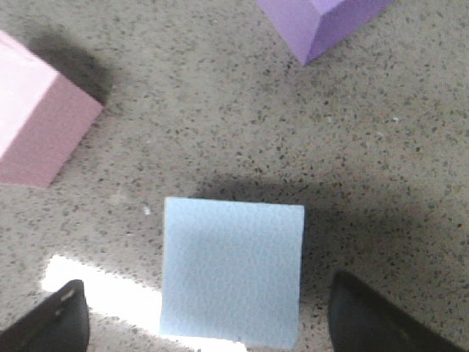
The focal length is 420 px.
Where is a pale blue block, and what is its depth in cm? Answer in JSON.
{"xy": [231, 253], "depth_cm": 16.9}
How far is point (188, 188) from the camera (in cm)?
23.8
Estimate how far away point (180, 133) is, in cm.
24.1
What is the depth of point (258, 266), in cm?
16.9
